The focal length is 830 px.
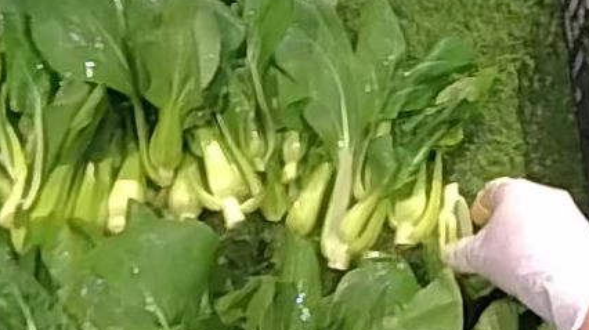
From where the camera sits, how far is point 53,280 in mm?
494

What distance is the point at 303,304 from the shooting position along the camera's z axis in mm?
511

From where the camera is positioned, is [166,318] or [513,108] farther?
[513,108]

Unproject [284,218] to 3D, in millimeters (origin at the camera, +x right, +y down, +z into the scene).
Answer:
(-7, 37, 575)

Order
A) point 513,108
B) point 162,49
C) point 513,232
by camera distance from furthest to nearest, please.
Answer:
point 513,108, point 162,49, point 513,232

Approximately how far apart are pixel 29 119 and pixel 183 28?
0.380 feet

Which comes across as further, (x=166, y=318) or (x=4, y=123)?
(x=4, y=123)

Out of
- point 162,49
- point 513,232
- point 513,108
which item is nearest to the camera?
point 513,232

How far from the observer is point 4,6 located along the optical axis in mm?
611

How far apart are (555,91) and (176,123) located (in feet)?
0.93

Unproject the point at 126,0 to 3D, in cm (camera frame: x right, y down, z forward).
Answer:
(-10.9, -10.7, 53.8)

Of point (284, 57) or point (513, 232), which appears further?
point (284, 57)

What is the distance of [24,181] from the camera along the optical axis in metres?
0.54

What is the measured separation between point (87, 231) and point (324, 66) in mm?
189

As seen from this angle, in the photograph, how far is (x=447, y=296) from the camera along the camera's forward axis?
48.3 centimetres

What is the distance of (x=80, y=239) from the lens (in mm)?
506

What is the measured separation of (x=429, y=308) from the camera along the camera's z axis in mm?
485

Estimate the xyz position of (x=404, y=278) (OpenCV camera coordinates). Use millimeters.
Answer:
(70, 71, 528)

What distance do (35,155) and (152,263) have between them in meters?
0.12

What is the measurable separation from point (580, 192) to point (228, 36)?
26.9 centimetres

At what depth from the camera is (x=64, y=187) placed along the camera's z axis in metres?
0.54

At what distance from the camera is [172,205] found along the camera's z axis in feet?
1.87

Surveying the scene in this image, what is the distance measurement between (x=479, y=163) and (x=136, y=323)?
26.9cm
